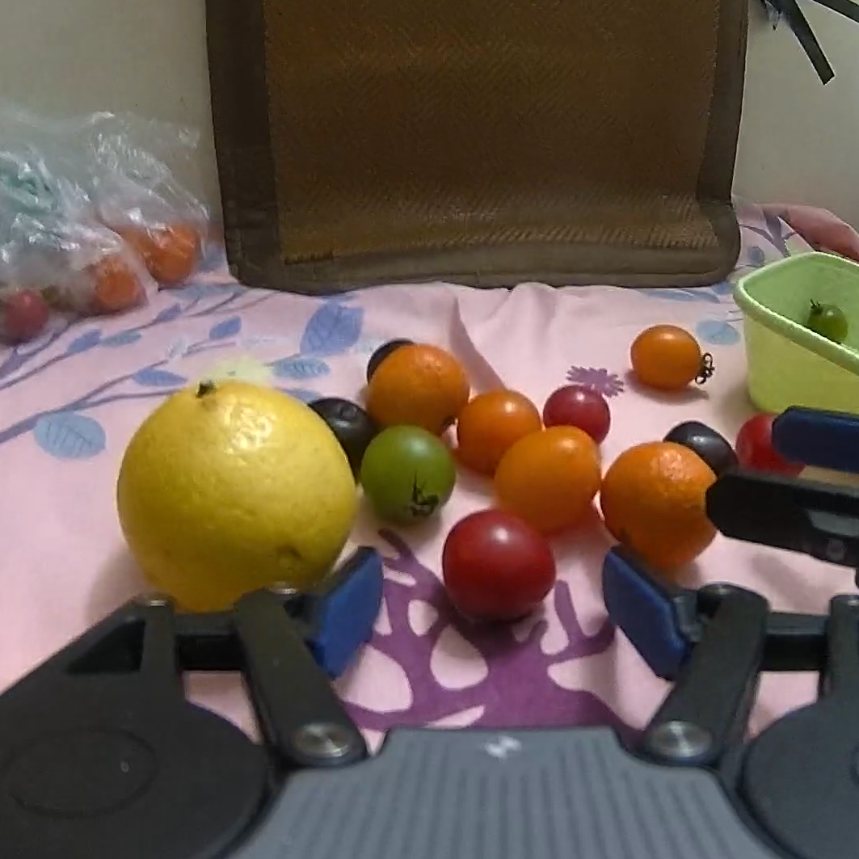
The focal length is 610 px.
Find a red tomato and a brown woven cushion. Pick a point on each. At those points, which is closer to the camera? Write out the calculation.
Red tomato: at (500, 566), depth ≈ 14.1 cm
Brown woven cushion: at (480, 75), depth ≈ 33.6 cm
Depths: 14.1 < 33.6
Answer: red tomato
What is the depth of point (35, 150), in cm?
24.5
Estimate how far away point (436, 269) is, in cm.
34.2
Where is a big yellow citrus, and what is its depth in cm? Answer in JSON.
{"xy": [235, 491], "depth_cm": 12.1}
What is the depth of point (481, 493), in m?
0.20
